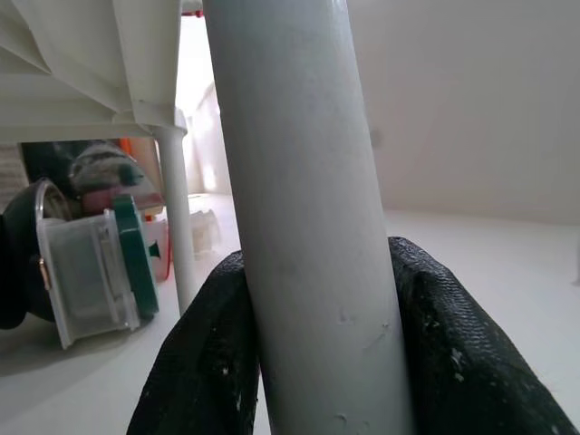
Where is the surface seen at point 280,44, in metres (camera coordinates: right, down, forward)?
(-0.002, -0.031, 0.067)

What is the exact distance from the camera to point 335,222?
0.066 m

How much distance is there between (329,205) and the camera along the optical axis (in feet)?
0.214

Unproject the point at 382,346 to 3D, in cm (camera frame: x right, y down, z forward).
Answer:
(1.7, 2.4, 6.7)

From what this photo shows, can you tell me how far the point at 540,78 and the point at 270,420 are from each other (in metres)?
0.990

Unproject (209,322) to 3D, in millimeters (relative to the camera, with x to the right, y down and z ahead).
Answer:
(-14, 19, 66)

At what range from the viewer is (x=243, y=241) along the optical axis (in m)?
0.075

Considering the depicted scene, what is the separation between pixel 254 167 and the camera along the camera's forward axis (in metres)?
0.068

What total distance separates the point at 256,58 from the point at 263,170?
21 millimetres

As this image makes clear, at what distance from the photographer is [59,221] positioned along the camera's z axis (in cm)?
92.0

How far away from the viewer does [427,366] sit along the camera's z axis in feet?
0.210

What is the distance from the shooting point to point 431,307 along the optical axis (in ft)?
0.209

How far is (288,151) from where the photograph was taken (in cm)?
6.5

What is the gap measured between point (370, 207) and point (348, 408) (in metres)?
0.036

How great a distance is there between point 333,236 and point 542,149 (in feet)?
3.162

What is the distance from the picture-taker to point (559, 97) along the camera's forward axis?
0.800 m

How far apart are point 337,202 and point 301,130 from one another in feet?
0.046
